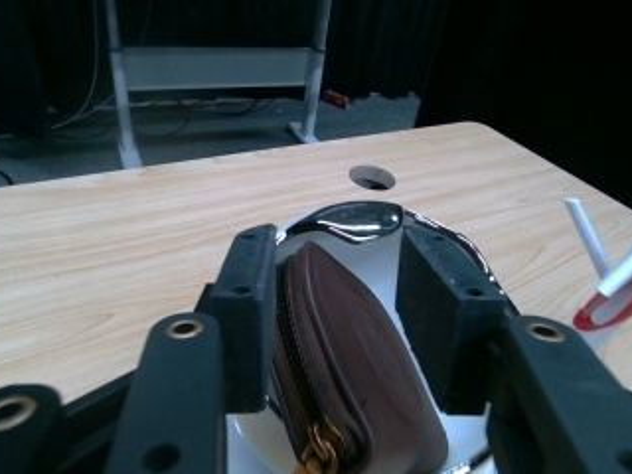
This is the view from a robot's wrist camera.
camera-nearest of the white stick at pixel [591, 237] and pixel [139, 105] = The white stick at pixel [591, 237].
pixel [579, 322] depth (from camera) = 22.5 centimeters.
